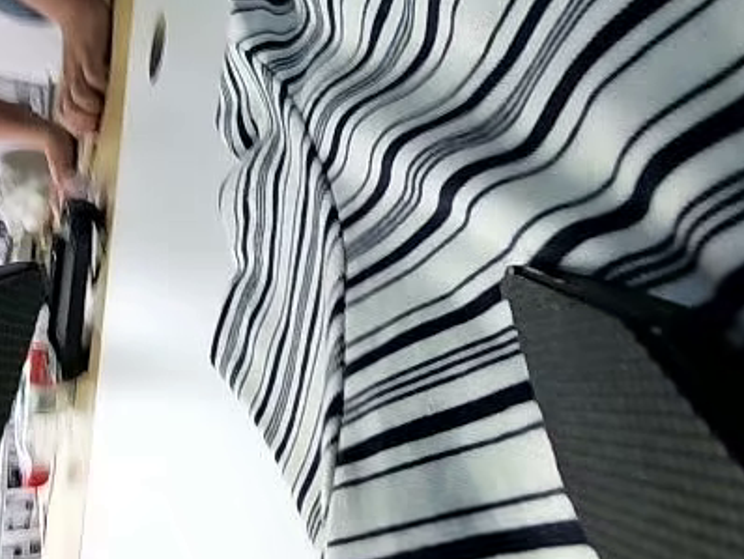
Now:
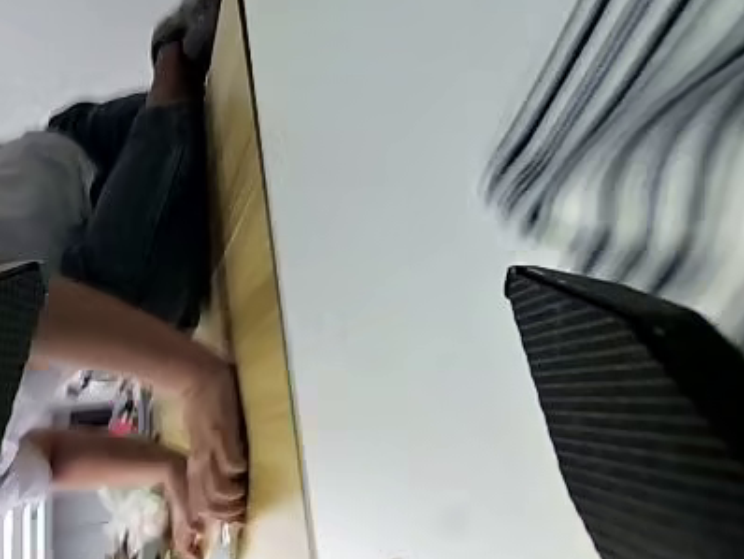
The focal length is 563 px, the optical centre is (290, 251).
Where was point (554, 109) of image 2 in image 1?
out of view
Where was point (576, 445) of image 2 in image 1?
on the gripper
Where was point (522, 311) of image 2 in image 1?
on the gripper
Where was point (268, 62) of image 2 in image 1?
out of view
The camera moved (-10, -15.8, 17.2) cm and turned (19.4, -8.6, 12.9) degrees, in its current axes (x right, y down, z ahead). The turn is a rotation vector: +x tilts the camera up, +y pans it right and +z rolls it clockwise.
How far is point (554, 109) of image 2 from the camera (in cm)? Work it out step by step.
Same point in image 1: out of view, so can't triangulate
Estimated depth ~ 15.8 cm
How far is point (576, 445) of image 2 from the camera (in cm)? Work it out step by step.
Same point in image 1: it moves with the camera, so can't triangulate
Estimated depth ~ 8.1 cm
